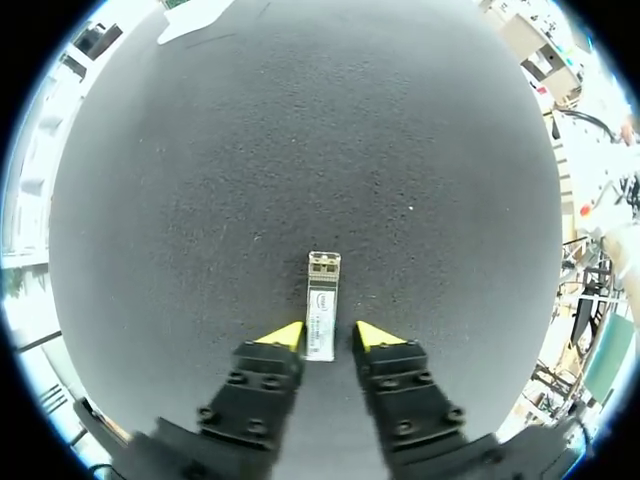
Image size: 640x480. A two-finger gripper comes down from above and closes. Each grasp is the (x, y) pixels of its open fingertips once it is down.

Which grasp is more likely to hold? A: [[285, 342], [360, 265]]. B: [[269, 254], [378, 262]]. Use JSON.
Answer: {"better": "B", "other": "slips"}

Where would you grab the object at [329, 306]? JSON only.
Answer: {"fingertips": [[285, 304], [356, 307]]}

